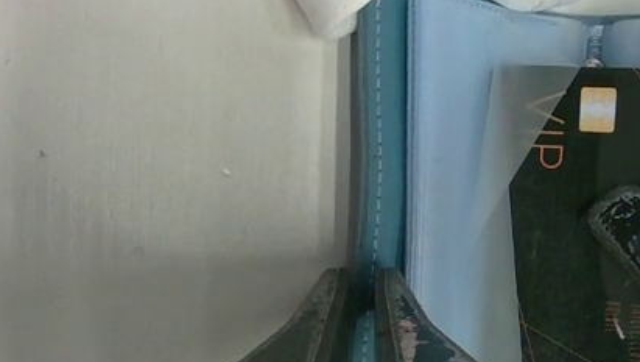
The distance from the surface at (137, 100) to the surface at (349, 21) is 48 millimeters.
Along the camera's viewing axis, the surface at (111, 175) is 128 millimeters out.
Measured in 3D, the distance from the surface at (162, 111) to the surface at (620, 337) is 117 millimeters.
Of the surface at (137, 100) and the surface at (620, 337), the one in front from the camera's view is the surface at (137, 100).
distance from the surface at (111, 175) to the surface at (572, 278) is roughly 108 millimeters
The surface at (572, 278) sits 160 millimeters from the camera.
Measured from the camera, the surface at (332, 25) is 142 millimeters away.
